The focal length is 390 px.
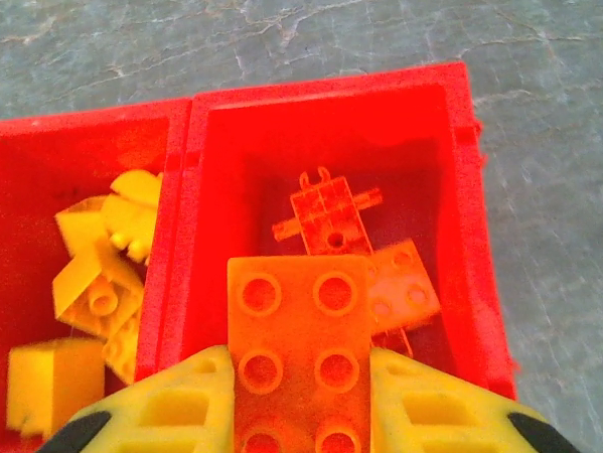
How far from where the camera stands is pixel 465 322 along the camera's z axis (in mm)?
136

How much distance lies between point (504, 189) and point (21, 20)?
17.03 inches

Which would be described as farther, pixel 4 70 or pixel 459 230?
pixel 4 70

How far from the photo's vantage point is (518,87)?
230 mm

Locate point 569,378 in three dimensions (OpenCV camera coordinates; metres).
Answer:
(0.125, 0.071, 0.181)

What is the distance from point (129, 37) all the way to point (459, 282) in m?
0.320

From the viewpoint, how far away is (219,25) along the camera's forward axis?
301mm

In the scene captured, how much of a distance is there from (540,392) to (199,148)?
19.2 centimetres

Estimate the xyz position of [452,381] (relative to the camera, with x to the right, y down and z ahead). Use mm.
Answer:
(29, 29, 74)

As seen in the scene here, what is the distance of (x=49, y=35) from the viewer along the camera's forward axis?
345 mm

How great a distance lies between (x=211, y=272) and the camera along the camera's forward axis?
0.172 metres

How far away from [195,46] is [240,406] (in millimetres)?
296

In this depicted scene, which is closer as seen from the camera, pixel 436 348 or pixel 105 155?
pixel 436 348

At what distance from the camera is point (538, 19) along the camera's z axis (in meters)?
0.242

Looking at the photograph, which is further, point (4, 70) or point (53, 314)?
point (4, 70)

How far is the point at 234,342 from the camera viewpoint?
0.086 meters

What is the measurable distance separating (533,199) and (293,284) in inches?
7.00

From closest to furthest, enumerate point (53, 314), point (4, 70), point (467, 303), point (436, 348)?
point (467, 303), point (436, 348), point (53, 314), point (4, 70)

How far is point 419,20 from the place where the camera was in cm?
26.1

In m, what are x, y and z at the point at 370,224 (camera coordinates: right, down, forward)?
(0.039, -0.001, 0.222)

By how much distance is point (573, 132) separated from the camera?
215 millimetres

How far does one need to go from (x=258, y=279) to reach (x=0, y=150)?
19.7 centimetres

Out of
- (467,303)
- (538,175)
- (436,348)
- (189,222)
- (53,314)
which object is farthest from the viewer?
(53,314)
